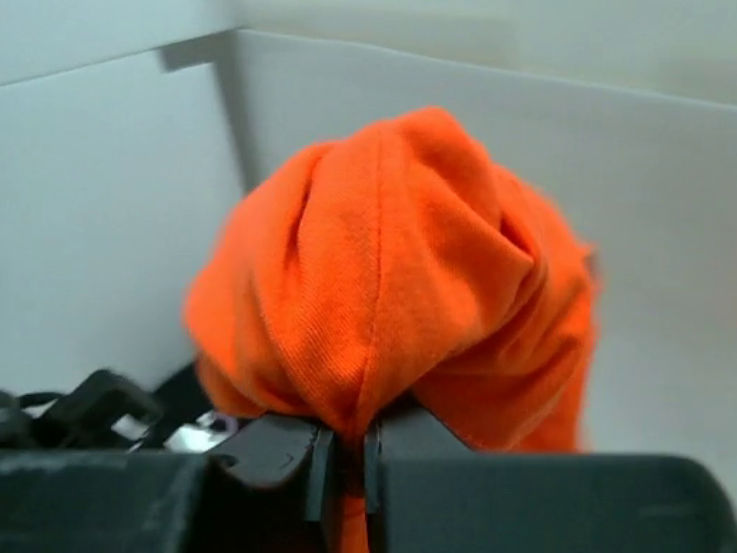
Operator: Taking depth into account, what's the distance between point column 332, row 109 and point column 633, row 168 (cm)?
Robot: 43.4 cm
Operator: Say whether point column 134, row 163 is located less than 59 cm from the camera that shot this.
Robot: no
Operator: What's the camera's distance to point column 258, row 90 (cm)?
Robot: 92.3 cm
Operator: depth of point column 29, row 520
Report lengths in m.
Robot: 0.031 m
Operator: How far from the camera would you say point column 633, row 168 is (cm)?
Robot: 55.9 cm
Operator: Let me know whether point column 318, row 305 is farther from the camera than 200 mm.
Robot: no
